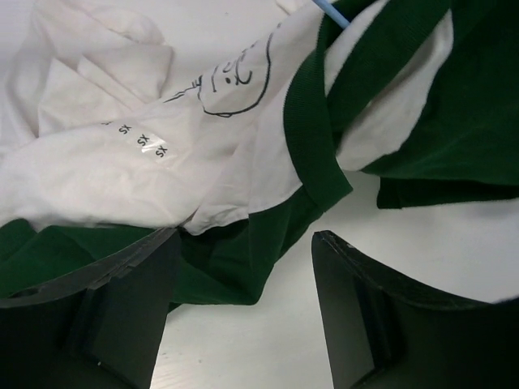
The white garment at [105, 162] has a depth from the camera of 27.0 cm.
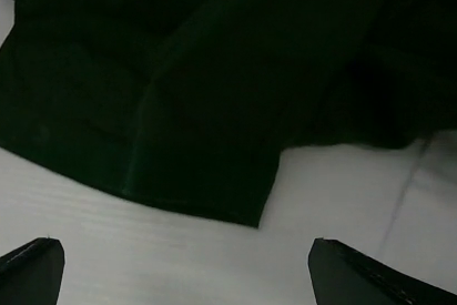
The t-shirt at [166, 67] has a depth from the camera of 19.4 cm.
